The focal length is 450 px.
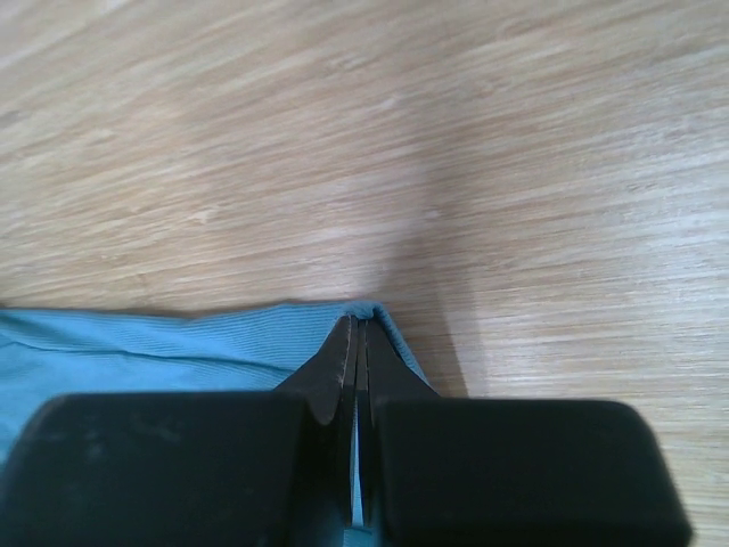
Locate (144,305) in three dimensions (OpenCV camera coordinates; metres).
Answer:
(-0.114, 0.017, 0.228)

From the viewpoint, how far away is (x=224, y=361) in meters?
0.215

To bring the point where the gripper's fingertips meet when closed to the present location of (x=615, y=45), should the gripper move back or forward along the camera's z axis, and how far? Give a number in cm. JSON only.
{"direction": "back", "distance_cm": 2.3}

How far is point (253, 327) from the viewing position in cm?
20.1

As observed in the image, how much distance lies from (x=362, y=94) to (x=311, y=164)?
0.033 metres

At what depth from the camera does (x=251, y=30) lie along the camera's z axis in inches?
6.32

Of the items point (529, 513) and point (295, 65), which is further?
point (295, 65)

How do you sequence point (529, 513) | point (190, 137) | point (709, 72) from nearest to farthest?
1. point (529, 513)
2. point (709, 72)
3. point (190, 137)

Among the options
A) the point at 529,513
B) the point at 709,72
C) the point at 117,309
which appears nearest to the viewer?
the point at 529,513

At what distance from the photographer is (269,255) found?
0.191 meters

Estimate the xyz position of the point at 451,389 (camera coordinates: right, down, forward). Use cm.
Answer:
(3.5, 4.7, 18.2)

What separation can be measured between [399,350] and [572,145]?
9.5cm

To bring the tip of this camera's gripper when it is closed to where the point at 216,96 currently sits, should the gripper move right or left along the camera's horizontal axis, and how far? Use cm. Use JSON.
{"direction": "left", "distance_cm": 5.6}

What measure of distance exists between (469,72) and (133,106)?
141 millimetres

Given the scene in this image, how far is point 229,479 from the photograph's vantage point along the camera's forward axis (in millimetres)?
31

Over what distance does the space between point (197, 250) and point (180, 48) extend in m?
0.083

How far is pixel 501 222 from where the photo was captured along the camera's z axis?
154 millimetres

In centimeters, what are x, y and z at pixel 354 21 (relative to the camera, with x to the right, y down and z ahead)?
(-0.4, -8.4, 14.8)

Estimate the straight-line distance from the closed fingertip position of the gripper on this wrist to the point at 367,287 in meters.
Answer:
0.033

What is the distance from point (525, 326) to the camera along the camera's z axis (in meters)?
0.162

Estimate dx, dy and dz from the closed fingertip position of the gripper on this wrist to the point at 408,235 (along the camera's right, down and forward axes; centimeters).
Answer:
(1.8, -3.2, 1.7)

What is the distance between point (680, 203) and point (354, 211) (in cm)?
10.6

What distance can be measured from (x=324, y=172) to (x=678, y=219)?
0.119 meters

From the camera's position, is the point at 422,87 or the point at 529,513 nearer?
the point at 529,513

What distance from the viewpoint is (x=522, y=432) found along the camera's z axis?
0.033m

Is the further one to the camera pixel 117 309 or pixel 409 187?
pixel 117 309

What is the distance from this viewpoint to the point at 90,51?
0.187 meters
